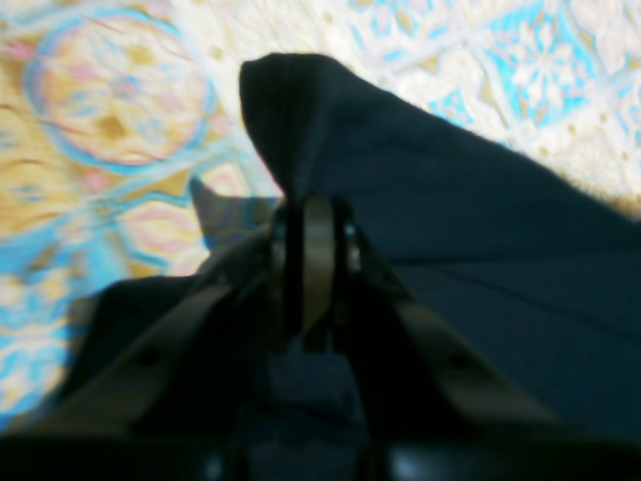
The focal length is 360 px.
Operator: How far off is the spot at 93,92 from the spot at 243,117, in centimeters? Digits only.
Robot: 7.7
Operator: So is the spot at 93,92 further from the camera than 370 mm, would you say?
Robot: No
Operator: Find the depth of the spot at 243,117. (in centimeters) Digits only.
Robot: 20.2
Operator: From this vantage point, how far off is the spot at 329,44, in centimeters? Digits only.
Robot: 22.4
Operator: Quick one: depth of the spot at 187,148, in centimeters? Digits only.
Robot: 19.4
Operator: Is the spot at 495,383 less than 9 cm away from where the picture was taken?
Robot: Yes
